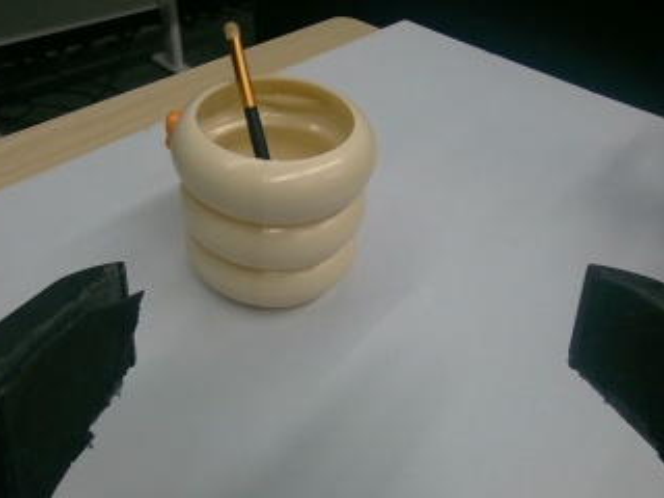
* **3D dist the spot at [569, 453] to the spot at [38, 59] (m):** 2.282
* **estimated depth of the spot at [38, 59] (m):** 1.828
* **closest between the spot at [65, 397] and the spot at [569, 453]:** spot at [65, 397]
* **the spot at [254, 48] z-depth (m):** 0.548
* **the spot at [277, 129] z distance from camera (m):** 0.271
